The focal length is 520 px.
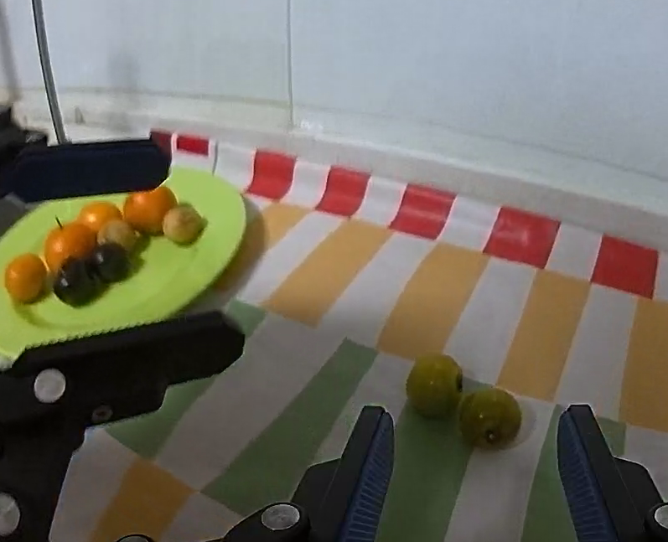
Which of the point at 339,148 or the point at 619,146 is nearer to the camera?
the point at 619,146

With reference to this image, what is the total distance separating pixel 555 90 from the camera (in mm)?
303

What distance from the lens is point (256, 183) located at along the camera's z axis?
433mm

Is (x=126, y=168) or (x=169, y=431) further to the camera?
(x=169, y=431)

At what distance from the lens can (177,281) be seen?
0.32 metres

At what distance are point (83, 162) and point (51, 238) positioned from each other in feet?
0.70

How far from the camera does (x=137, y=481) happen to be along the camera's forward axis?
8.67 inches

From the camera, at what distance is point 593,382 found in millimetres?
243

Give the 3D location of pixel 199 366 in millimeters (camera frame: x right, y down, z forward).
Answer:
(-34, 22, 122)

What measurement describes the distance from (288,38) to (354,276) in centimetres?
20.0

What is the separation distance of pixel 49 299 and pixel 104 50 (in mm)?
307

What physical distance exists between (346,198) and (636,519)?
0.35 m

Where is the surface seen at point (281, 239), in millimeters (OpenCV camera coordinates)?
(-38, -22, 367)

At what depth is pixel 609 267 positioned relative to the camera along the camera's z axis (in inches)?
12.16

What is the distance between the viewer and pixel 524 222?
0.34m

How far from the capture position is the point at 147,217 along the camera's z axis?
14.03 inches

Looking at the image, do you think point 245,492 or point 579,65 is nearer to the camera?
point 245,492

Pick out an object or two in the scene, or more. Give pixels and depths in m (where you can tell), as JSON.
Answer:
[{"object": "lime-green plate", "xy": [215, 206], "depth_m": 0.378}, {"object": "checked cloth", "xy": [651, 340], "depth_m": 0.260}, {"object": "faucet", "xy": [42, 38]}]
